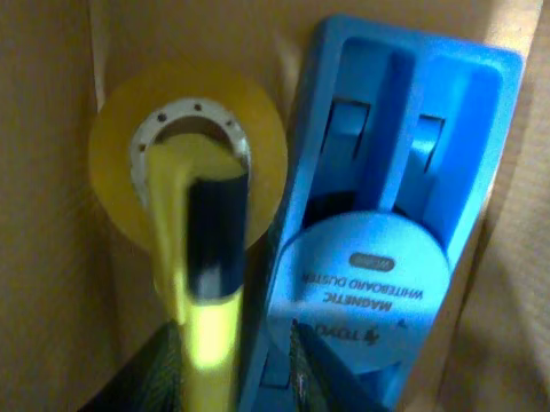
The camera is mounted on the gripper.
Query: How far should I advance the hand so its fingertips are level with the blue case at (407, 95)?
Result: 2.2 cm.
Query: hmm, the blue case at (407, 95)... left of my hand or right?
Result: Right.
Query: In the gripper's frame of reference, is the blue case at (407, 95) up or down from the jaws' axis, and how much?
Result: 5.8 cm up.
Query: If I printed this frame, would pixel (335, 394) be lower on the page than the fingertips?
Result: Yes.
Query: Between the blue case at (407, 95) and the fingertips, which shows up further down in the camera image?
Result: The fingertips.
